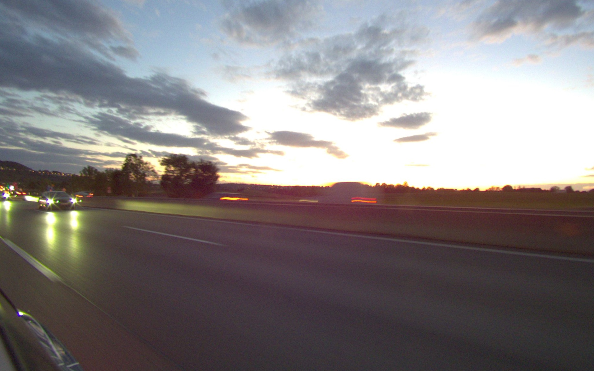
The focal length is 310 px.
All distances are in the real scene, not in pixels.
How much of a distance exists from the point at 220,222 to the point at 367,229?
7.13m

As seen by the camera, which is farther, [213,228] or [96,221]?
[96,221]

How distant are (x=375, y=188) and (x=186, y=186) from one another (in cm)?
4542

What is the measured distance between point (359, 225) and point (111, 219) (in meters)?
13.1

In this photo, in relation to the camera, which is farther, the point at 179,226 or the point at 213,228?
the point at 179,226

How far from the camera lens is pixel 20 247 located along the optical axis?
8181 mm

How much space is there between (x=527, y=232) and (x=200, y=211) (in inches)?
555

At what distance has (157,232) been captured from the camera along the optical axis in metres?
11.1

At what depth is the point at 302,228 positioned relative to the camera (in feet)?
37.5

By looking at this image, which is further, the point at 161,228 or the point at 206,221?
the point at 206,221

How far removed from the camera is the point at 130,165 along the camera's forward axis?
7292 centimetres

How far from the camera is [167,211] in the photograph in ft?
62.6

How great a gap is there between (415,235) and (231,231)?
613 cm

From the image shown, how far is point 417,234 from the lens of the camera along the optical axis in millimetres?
8972

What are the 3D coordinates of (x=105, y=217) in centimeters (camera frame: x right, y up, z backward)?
(-1079, -185, -1783)

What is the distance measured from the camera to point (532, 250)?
279 inches

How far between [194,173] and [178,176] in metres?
5.41

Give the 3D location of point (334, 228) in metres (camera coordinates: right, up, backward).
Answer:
(1.49, -1.49, -10.81)

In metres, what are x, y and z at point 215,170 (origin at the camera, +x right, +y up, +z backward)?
(-14.31, 2.46, -57.44)

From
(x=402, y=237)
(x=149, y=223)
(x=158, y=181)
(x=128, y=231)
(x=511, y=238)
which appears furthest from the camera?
(x=158, y=181)

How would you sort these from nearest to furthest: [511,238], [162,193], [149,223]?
[511,238] → [149,223] → [162,193]

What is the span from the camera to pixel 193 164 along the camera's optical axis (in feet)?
212

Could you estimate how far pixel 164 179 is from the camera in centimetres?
6474
